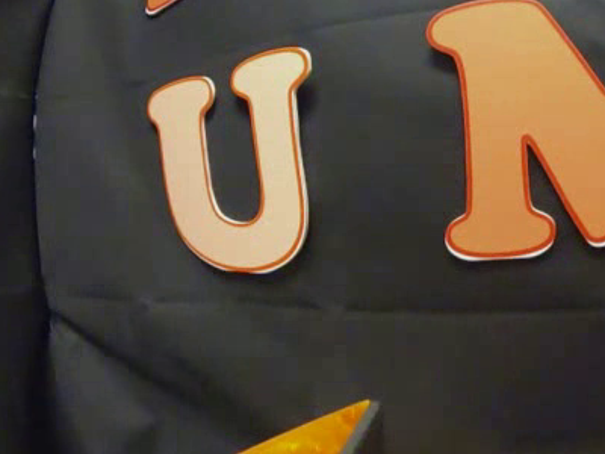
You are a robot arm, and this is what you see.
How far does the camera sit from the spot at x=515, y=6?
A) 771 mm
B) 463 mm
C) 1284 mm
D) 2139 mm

B)

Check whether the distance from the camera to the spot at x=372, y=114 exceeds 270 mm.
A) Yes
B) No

A)

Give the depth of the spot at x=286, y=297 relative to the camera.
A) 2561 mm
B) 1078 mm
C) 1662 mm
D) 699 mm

D)

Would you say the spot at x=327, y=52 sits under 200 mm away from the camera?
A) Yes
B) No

B)

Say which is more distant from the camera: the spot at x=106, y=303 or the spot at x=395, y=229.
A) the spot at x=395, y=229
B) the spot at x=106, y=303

B)

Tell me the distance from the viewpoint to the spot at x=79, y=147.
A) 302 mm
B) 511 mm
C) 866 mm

C)

